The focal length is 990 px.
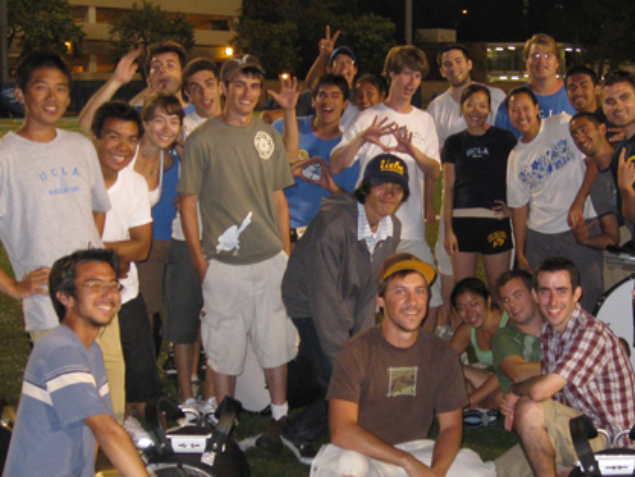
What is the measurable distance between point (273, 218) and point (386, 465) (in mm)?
1961

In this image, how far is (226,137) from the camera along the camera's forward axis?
5.74 metres

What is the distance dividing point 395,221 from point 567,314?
1321 mm

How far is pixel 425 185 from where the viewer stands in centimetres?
682

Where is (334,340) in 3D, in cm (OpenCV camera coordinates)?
(9, 54, 520)

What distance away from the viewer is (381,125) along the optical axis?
263 inches

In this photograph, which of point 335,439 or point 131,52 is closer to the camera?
point 335,439

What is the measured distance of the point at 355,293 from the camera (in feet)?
17.6

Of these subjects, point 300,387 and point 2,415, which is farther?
point 300,387

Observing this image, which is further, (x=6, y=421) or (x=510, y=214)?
(x=510, y=214)

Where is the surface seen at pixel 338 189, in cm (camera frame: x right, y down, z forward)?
(14, -32, 656)

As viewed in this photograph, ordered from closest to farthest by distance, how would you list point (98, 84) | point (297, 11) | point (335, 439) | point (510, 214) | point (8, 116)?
point (335, 439), point (510, 214), point (8, 116), point (98, 84), point (297, 11)

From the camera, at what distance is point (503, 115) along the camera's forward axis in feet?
24.3

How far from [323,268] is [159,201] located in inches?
64.0

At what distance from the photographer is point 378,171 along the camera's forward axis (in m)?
5.36

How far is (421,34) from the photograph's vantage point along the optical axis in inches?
2850

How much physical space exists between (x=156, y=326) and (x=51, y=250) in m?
2.12

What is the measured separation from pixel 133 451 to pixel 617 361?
2277 mm

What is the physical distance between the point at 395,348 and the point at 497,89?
4.02 m

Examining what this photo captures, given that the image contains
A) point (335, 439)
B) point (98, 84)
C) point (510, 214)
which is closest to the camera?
point (335, 439)

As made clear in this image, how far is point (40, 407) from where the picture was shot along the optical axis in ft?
12.5

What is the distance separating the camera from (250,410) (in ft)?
21.0

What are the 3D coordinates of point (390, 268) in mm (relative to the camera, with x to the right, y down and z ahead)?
(332, 138, 4482)
